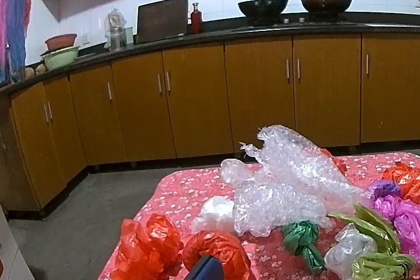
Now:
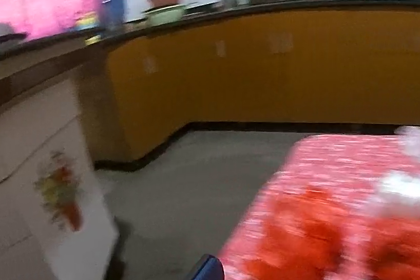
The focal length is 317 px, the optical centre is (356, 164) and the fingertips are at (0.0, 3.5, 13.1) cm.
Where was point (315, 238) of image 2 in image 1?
[152, 250]
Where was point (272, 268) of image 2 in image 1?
[125, 275]
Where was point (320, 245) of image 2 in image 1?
[155, 255]
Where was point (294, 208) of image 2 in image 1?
[136, 230]
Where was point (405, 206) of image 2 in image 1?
[219, 223]
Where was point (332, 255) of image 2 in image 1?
[171, 263]
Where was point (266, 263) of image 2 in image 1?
[121, 272]
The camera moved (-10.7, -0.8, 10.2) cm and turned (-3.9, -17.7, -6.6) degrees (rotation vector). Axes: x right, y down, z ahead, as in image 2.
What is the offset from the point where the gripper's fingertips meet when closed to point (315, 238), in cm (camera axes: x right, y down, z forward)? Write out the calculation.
Same point in image 1: (152, 250)
Lens distortion: too large to triangulate
Depth ≈ 26.3 cm
Right of the camera ≈ -3.5 cm
Down from the camera ≈ 6.3 cm
From the fingertips = (right, down, depth) − fingertips = (-3.5, 6.3, 26.3) − (0.0, 3.5, 13.1) = (-3.5, 2.8, 13.2) cm
Between the fingers? no
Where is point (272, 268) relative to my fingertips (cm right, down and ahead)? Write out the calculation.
Same point in image 1: (125, 275)
Lens distortion: too large to triangulate
Depth ≈ 24.7 cm
Right of the camera ≈ -7.0 cm
Down from the camera ≈ 8.7 cm
From the fingertips = (right, down, depth) − fingertips = (-7.0, 8.7, 24.7) − (0.0, 3.5, 13.1) = (-7.0, 5.2, 11.6) cm
Between the fingers? no
